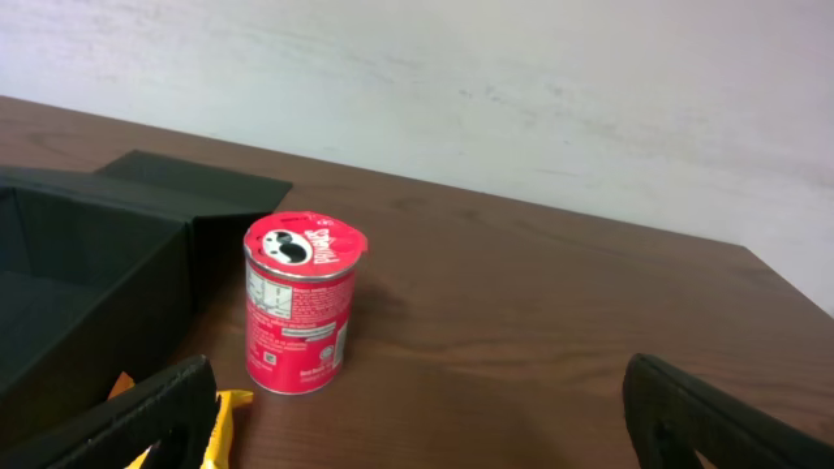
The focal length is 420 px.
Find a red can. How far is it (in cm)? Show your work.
Position in the image: (305, 248)
Opposite edges: (305, 213), (305, 392)
Span in the image = 392 - 213 = 179 px
True span ≈ 11.8 cm
Distance from the camera = focal length × true span / span in the image = 420 × 11.8 / 179 = 27.7 cm
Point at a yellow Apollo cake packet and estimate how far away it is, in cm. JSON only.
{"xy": [236, 397], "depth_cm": 24.4}
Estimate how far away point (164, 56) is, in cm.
57.0
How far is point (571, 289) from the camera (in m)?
0.448
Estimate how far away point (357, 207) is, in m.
0.506
